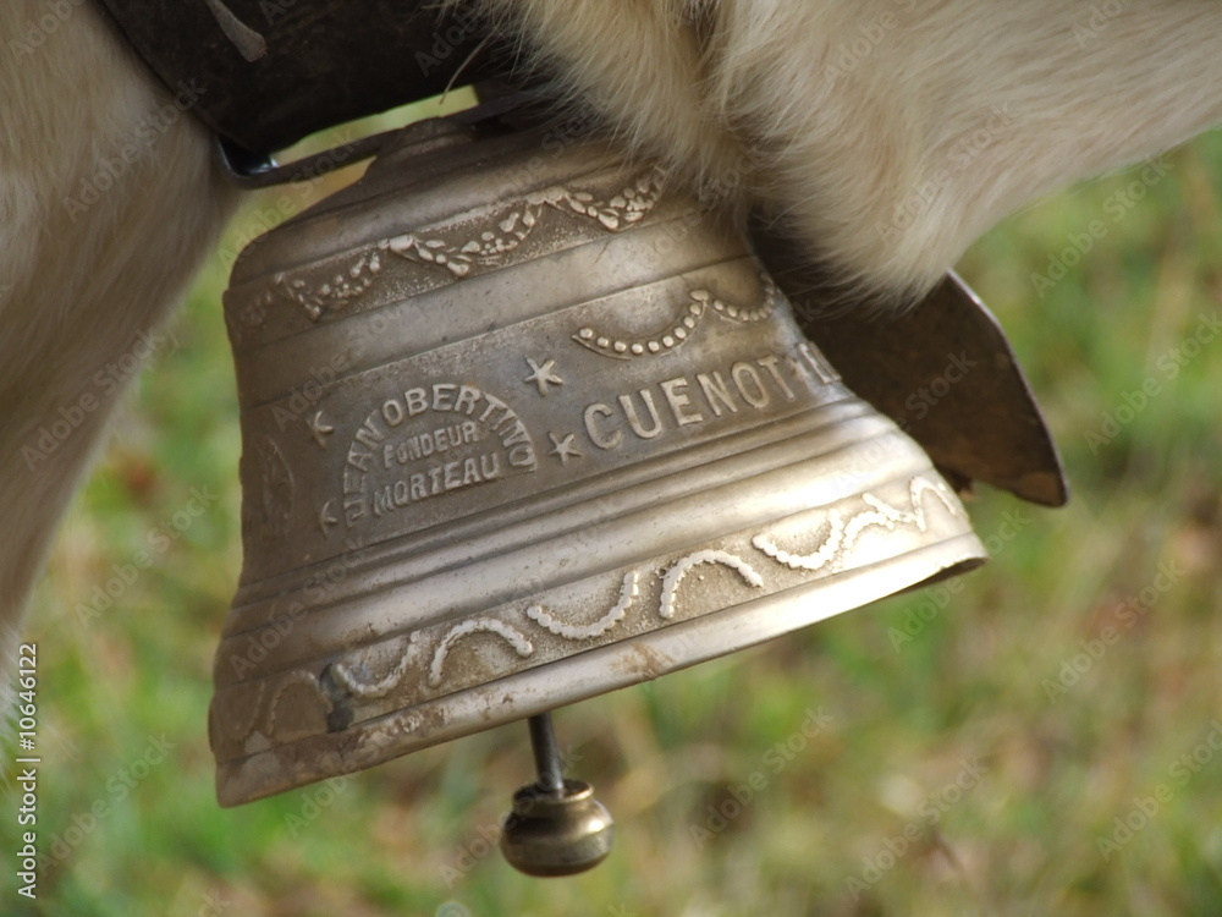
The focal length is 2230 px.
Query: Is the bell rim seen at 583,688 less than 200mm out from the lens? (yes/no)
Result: no
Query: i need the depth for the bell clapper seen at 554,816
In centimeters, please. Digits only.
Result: 47.6
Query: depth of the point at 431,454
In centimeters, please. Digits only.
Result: 43.1
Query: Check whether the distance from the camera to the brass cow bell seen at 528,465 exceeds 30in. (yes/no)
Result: no
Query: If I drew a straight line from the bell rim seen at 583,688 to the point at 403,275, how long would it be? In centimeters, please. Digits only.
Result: 9.0
